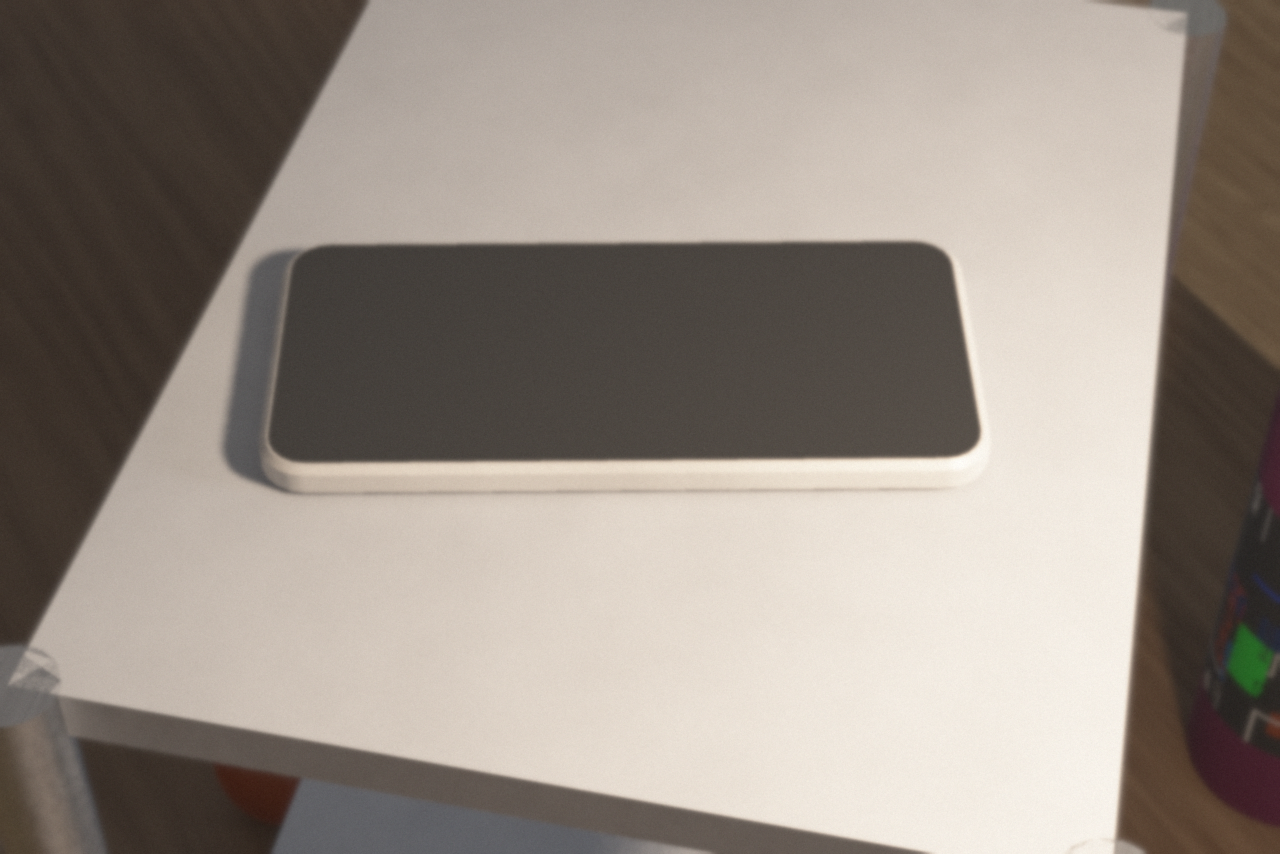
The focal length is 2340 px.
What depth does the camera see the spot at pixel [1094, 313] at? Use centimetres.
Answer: About 52.3 centimeters.
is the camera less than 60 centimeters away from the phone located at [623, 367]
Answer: Yes.
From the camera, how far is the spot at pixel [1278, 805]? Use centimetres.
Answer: About 88.4 centimeters.
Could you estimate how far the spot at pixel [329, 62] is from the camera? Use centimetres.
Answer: About 124.3 centimeters.
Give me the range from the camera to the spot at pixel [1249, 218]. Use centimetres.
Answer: About 239.9 centimeters.
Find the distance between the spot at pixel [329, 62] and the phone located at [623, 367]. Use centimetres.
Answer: About 78.4 centimeters.
